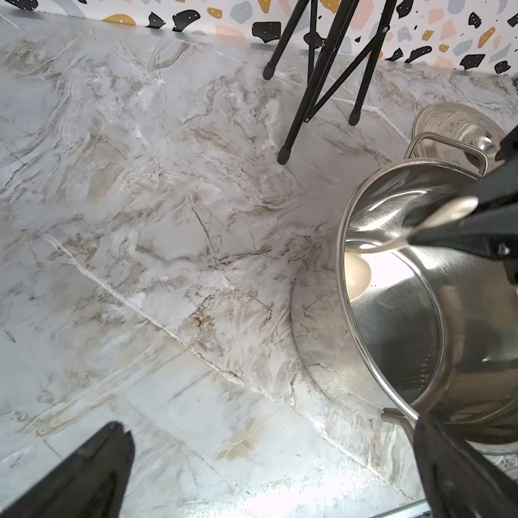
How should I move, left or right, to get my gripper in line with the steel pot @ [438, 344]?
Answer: For the steel pot @ [438, 344], it's right.
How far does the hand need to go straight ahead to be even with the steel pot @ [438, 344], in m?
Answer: Around 0.278 metres forward.
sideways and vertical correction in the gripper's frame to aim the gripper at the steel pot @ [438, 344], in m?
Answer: Move 0.247 metres right and 0.201 metres down.
